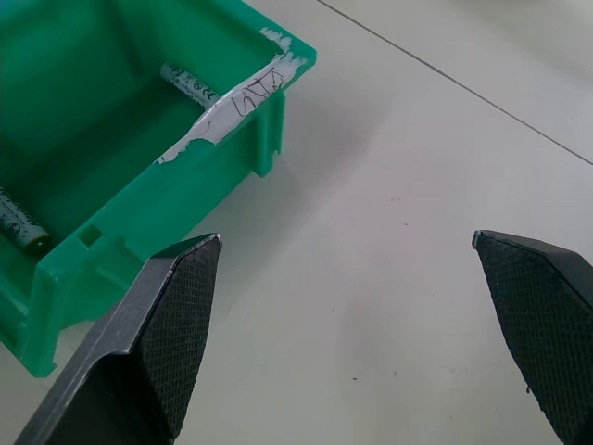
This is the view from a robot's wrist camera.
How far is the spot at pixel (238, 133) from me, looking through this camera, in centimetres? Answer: approximately 17.2 centimetres
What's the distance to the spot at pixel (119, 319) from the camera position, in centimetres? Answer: approximately 6.1 centimetres
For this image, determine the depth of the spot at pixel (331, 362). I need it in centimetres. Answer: approximately 17.8 centimetres
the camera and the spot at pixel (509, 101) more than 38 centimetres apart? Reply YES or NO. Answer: NO
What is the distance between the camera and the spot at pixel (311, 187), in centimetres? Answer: approximately 21.3 centimetres
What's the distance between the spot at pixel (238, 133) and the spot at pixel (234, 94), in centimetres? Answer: approximately 2.4 centimetres
